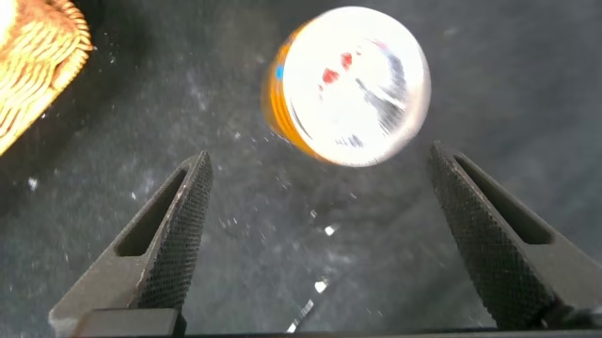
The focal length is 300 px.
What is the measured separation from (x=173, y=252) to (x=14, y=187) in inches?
6.56

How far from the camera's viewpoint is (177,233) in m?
0.088

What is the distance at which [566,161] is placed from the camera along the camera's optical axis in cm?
25.8

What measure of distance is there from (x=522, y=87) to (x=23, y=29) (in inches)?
12.36

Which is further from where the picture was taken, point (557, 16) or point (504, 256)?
point (557, 16)

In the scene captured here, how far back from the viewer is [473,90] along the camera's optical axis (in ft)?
0.756

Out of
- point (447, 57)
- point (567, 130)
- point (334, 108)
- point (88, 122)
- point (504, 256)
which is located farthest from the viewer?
point (567, 130)

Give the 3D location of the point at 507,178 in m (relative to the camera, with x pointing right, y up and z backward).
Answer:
(0.176, -0.009, -0.250)

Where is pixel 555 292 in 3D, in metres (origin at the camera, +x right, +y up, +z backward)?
(0.056, -0.027, -0.064)

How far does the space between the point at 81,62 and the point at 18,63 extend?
0.038 m

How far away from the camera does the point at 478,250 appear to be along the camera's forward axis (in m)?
0.091

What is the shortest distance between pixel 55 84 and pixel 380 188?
0.218 m

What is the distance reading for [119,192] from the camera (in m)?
0.194

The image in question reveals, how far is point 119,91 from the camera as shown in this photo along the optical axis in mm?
184

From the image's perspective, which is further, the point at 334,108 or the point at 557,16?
the point at 557,16

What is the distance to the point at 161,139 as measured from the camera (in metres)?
0.194

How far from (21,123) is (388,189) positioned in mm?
238

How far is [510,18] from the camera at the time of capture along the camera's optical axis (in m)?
0.225

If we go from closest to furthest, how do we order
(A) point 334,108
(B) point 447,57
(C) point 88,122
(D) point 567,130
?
1. (A) point 334,108
2. (C) point 88,122
3. (B) point 447,57
4. (D) point 567,130

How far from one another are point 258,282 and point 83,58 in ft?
0.596

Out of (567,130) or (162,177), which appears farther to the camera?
(567,130)

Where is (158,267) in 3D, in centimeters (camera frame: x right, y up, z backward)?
(-3.5, -2.5, -7.6)

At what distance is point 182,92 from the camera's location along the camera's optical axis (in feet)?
0.627
